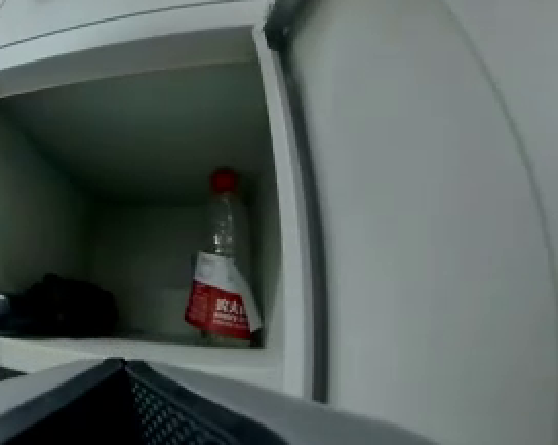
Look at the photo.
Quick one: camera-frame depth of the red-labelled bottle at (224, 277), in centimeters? 35.2 centimeters
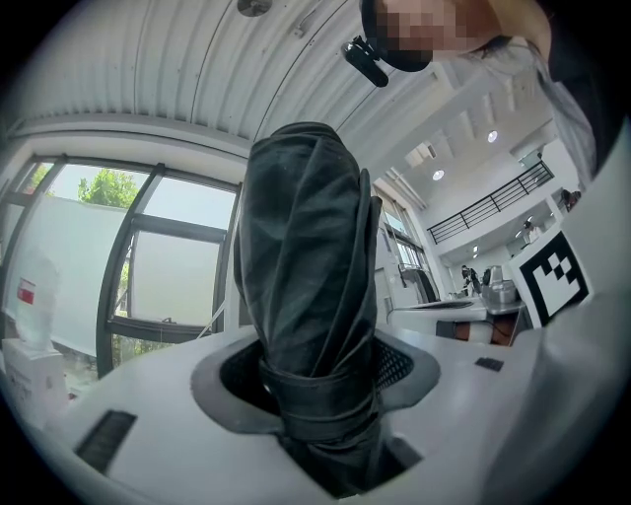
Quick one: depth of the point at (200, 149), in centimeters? 104.1 centimeters
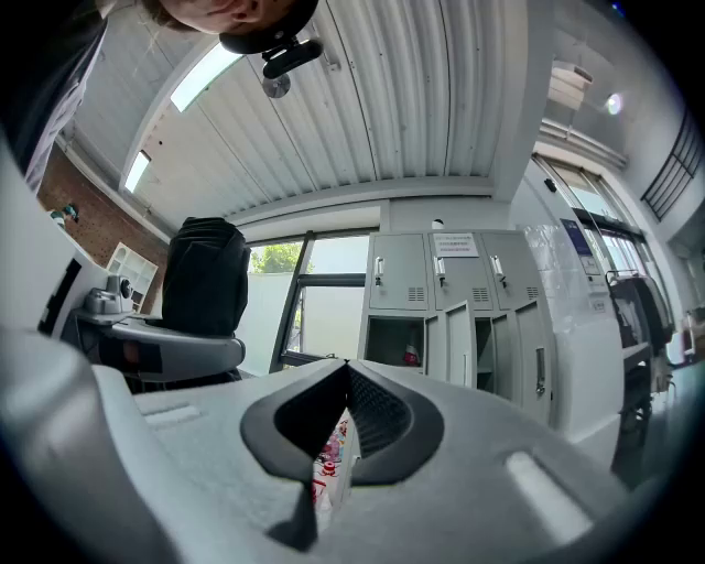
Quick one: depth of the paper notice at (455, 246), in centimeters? 75.2 centimeters
